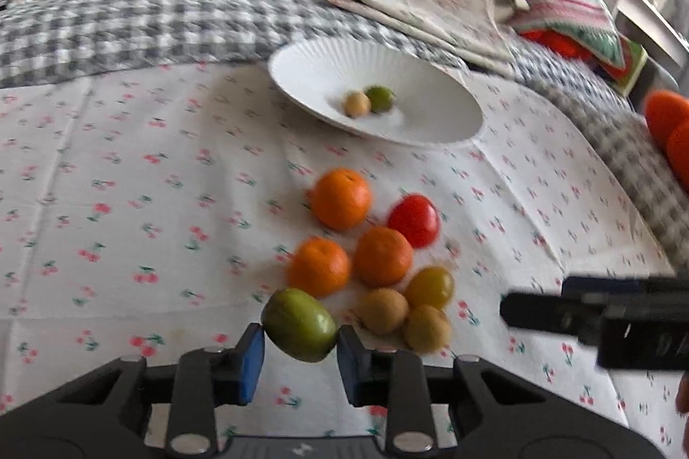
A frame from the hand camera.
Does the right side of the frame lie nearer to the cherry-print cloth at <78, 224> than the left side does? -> no
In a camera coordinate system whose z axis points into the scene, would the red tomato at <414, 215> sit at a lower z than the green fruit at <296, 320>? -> no
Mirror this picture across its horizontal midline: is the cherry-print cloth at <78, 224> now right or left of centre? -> left
